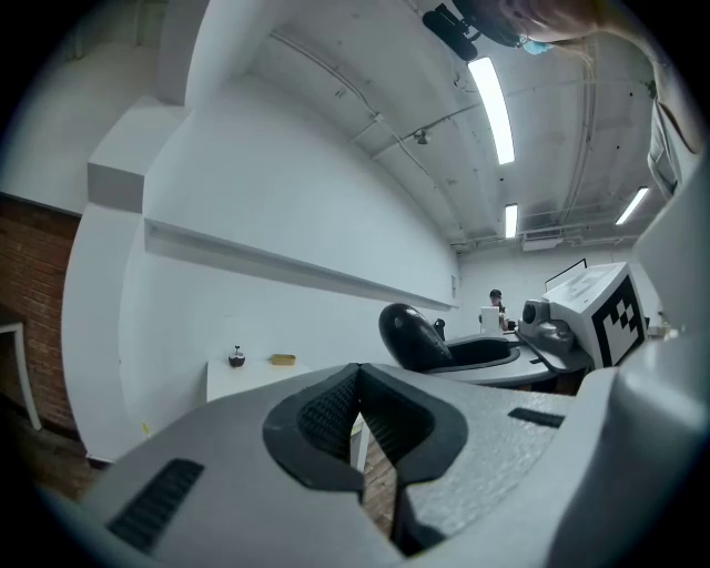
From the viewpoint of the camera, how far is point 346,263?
1481 mm

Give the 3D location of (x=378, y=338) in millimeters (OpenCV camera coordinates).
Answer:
(273, 686, 1942)

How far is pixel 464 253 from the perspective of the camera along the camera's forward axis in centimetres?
432.2

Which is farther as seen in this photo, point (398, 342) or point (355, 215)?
point (355, 215)

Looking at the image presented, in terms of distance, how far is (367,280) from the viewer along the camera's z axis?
5.445ft

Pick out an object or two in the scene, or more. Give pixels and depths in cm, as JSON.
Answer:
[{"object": "eggplant", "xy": [409, 333], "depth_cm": 12.2}]

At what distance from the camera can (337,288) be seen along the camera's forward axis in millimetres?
1574

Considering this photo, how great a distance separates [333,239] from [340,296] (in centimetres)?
54.3

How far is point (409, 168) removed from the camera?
6.761ft

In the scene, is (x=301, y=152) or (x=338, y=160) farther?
(x=338, y=160)

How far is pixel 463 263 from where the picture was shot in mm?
4312

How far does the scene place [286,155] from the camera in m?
1.121

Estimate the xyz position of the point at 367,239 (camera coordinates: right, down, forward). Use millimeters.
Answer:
(121, -448, 1710)

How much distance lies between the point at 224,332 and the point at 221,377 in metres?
0.354

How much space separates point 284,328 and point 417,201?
9.370 ft

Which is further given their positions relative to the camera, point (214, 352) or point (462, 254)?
point (462, 254)

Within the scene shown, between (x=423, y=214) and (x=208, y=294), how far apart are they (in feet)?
10.623

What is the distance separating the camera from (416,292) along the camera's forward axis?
2.368 meters
